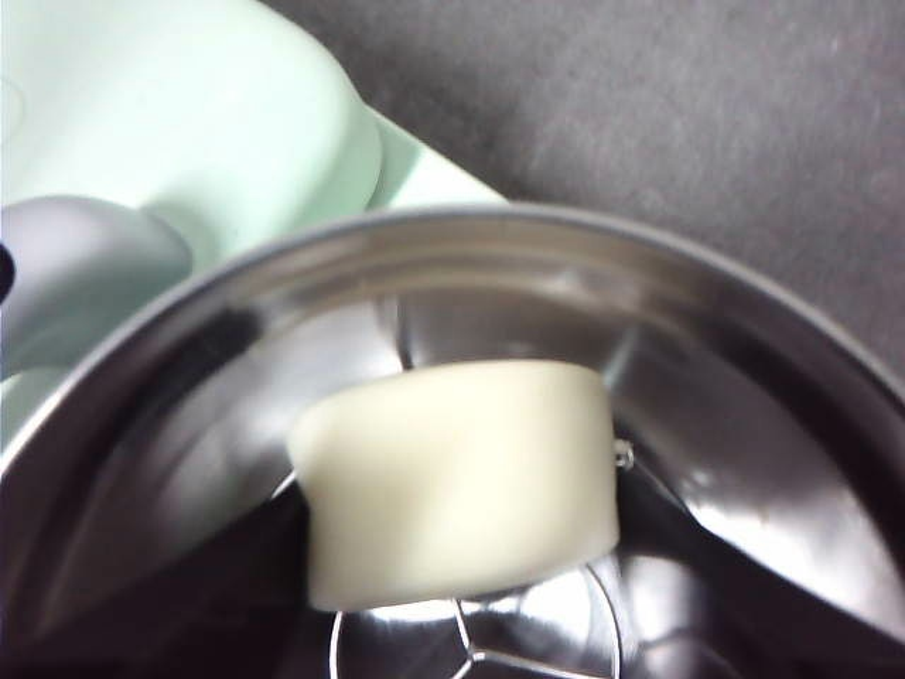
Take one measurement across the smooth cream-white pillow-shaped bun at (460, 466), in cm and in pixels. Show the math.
Physical span ~ 3.4 cm
Edges: (446, 366), (479, 595)
Span in pixels = sqrt((479 - 446)**2 + (595 - 366)**2) = 231 px
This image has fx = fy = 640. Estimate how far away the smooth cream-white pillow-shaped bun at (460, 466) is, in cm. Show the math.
Distance = focal length * physical span / span in pixels = 640 * 3.4 / 231 = 9.4 cm
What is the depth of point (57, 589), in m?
0.098
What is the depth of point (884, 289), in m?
0.220
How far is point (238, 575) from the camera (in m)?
0.086
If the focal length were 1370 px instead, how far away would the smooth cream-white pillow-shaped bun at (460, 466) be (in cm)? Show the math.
Distance = focal length * physical span / span in pixels = 1370 * 3.4 / 231 = 20.2 cm
